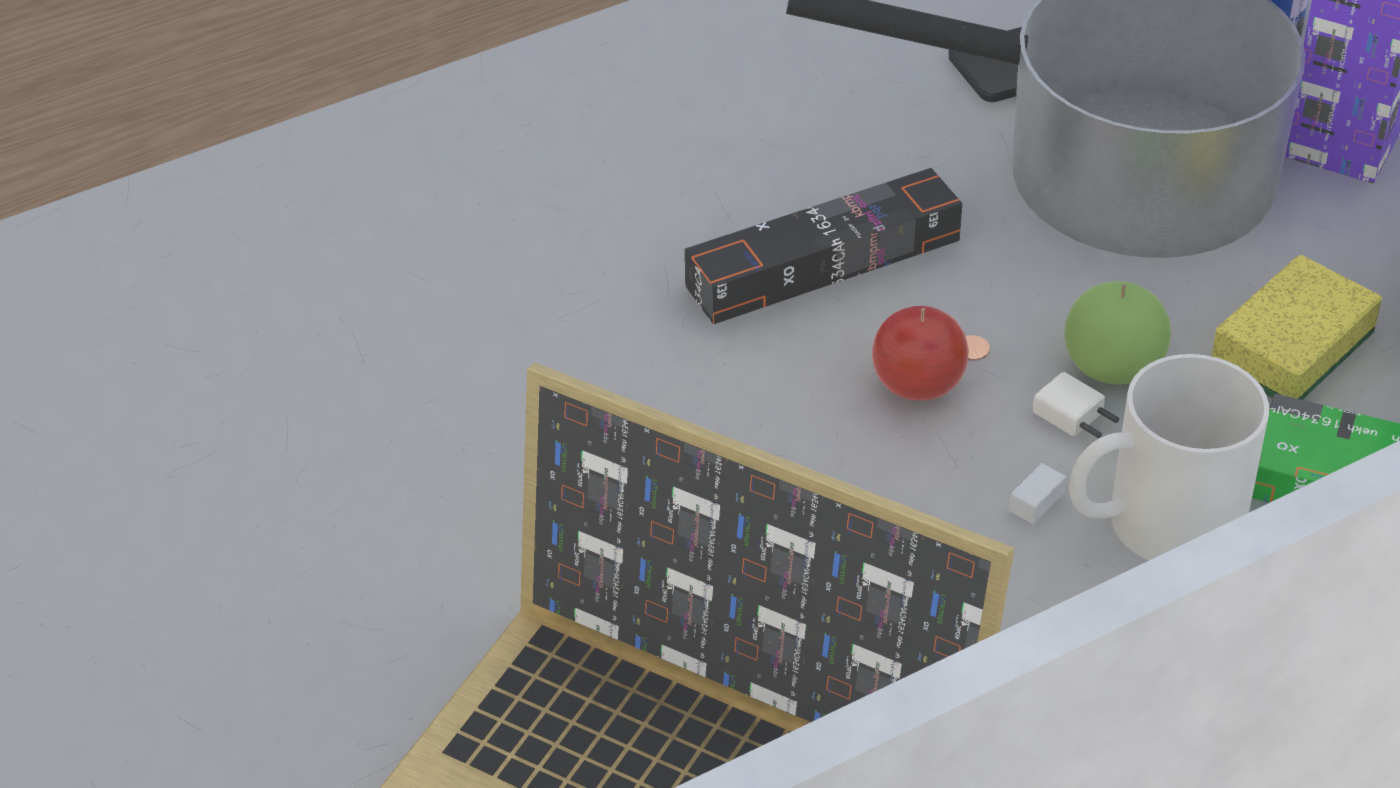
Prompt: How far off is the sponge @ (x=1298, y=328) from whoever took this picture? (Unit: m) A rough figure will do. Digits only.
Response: 1.7

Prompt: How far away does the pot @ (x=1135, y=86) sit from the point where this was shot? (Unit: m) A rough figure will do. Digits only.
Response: 1.9

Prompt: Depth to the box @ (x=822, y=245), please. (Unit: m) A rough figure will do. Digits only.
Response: 1.8

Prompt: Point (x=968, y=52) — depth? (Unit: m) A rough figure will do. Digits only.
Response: 1.8

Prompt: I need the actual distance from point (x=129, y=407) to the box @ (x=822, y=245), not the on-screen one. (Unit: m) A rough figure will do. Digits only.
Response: 0.5

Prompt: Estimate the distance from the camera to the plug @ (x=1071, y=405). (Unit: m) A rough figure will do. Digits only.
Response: 1.7

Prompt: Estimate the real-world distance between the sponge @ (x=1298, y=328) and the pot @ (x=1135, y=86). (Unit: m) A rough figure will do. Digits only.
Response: 0.3

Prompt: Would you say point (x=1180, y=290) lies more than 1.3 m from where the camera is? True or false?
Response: True.

